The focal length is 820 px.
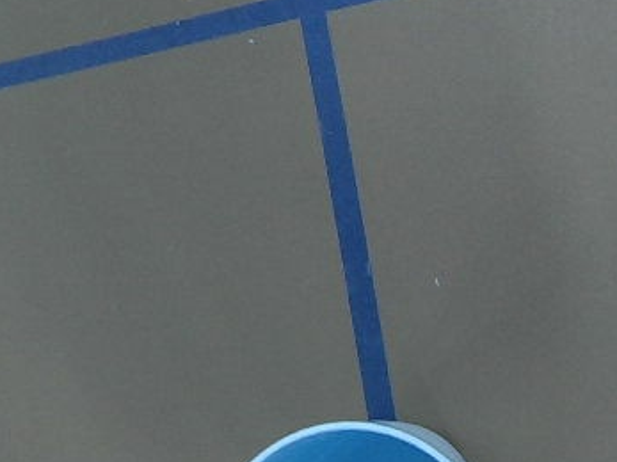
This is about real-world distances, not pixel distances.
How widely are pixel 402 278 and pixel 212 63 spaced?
0.11m

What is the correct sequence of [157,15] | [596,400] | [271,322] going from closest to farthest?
1. [596,400]
2. [271,322]
3. [157,15]

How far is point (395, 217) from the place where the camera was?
0.29 metres

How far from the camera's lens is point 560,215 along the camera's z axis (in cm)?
27.9

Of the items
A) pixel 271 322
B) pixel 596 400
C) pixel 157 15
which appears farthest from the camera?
pixel 157 15

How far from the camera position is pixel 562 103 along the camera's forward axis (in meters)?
0.28

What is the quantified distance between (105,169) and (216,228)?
0.162 ft

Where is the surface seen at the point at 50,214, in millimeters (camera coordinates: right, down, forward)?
(-97, -6, 327)

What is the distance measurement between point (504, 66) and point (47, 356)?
0.20 meters

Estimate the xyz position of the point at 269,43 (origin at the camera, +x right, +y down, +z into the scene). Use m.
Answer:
(-0.014, -0.070, 0.312)

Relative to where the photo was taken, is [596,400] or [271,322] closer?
[596,400]

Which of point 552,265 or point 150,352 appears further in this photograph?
point 150,352

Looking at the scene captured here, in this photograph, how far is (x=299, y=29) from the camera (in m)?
0.31

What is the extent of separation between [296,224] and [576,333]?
107 millimetres

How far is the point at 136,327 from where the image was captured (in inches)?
12.37

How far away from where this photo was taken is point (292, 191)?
304 millimetres

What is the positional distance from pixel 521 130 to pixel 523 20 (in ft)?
0.13

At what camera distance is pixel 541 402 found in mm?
275

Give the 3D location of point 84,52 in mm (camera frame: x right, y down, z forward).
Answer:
(-85, -69, 330)

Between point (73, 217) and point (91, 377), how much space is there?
61mm

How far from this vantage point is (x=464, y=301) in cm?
28.5

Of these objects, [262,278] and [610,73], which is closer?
[610,73]

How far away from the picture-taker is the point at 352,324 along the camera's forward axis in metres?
0.29
